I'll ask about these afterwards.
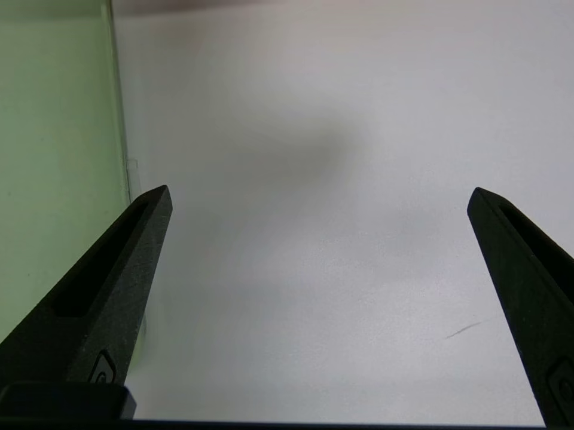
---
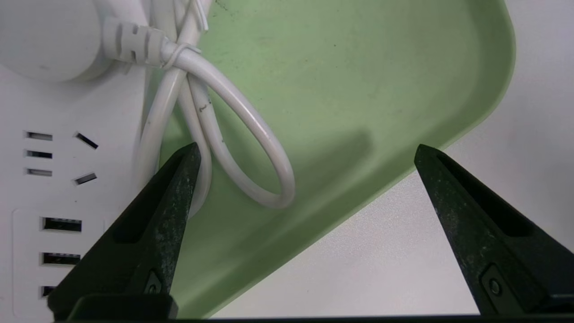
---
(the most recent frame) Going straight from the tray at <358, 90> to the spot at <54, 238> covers 14.3 cm.
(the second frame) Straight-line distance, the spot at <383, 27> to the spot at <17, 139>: 15.6 cm.
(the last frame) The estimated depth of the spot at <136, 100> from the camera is 9.7 cm.
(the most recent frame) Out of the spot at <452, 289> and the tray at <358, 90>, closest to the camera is the tray at <358, 90>.
